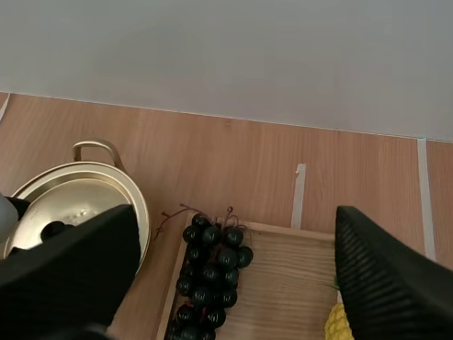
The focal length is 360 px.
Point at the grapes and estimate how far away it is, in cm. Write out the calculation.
Pixel: (205, 281)
Opposite edges: (180, 271), (238, 281)
Size in the image = √((238 − 180)² + (281 − 271)²) = 59 px
Physical size ≈ 6.4 cm
Distance = focal length × physical size ÷ size in the image = 360 × 6.4 ÷ 59 = 39.1 cm
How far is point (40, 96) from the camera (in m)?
0.547
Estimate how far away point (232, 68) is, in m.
0.413
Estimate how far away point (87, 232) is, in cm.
8.9
